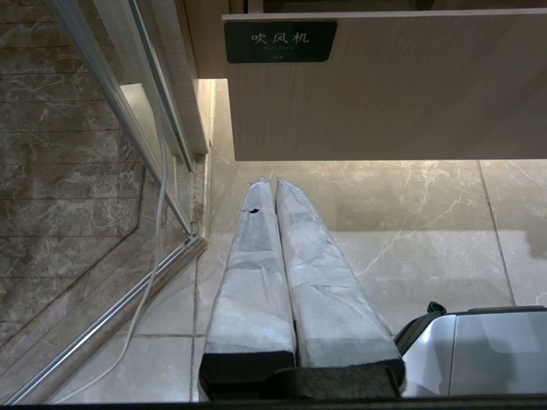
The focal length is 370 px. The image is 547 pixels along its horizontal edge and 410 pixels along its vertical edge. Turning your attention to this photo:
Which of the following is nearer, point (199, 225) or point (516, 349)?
point (516, 349)

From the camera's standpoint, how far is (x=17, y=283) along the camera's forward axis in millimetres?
592

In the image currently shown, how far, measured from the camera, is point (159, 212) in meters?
0.66

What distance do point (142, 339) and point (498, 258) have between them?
655 millimetres

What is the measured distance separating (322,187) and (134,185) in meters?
0.36

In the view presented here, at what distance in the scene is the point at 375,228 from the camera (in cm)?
71.9

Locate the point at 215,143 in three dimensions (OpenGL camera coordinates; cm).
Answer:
(-12.3, 12.4, -75.1)

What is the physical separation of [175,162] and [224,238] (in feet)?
0.58

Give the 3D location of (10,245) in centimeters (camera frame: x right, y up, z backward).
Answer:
(-47.1, -7.2, -61.6)

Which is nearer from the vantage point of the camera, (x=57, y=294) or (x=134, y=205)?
(x=57, y=294)

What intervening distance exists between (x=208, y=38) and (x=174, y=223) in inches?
12.23

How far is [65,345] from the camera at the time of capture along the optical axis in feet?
1.83

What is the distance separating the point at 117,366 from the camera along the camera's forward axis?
57.8 cm

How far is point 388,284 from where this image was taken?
26.86 inches

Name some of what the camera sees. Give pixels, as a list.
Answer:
- small dark label plate [280, 41]

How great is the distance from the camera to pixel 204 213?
666 mm

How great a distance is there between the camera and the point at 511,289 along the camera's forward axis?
701 millimetres

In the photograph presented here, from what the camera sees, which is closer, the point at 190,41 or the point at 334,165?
the point at 190,41
